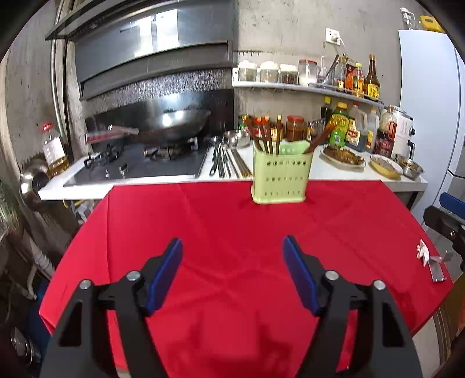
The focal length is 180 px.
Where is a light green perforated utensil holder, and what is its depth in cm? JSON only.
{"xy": [281, 176], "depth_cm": 40.5}
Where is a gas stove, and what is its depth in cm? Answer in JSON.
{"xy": [181, 160], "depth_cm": 65.6}
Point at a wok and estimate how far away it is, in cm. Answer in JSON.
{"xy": [171, 128], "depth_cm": 52.9}
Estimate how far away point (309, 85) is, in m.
0.619
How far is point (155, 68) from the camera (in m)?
0.643
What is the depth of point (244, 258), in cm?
31.3
